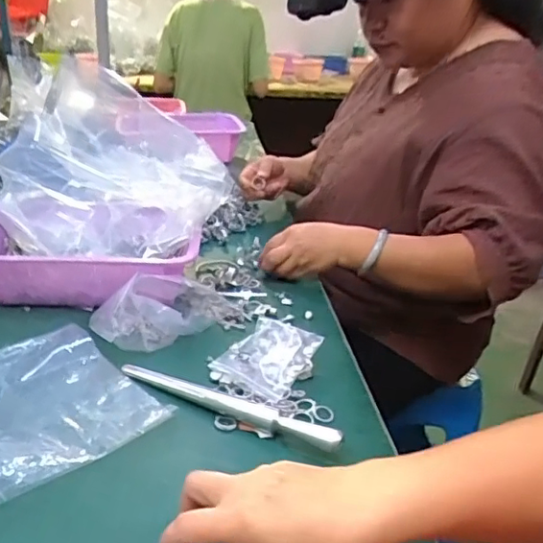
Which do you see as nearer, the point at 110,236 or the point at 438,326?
the point at 110,236

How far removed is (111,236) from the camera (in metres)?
0.778

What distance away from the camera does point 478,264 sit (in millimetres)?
736

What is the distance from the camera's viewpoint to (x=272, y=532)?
0.994ft

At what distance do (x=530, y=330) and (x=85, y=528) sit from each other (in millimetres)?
2038

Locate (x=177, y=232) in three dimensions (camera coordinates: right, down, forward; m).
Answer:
(-0.115, -0.046, 0.677)

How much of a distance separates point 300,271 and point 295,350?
204 mm

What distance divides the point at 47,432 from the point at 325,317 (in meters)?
0.383

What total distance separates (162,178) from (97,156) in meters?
0.141

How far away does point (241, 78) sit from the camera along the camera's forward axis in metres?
2.475

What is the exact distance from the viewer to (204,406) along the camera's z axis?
532 millimetres

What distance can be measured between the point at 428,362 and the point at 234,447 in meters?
0.547

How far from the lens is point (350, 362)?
0.636 meters

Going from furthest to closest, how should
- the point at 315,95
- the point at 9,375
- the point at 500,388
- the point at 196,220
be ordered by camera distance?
the point at 315,95 → the point at 500,388 → the point at 196,220 → the point at 9,375

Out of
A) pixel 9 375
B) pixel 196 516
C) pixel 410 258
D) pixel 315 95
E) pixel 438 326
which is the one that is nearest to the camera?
pixel 196 516

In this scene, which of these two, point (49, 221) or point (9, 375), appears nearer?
point (9, 375)

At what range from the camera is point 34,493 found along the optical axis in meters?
0.405

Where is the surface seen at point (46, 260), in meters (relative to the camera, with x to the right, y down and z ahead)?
(-0.271, -0.014, 0.645)

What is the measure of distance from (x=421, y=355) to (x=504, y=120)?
0.376 metres

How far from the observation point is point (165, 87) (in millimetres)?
2543

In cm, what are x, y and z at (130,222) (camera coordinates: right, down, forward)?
(-20.0, -6.9, 78.3)

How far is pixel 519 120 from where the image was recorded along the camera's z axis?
75.6 cm

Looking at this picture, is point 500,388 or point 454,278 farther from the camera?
point 500,388
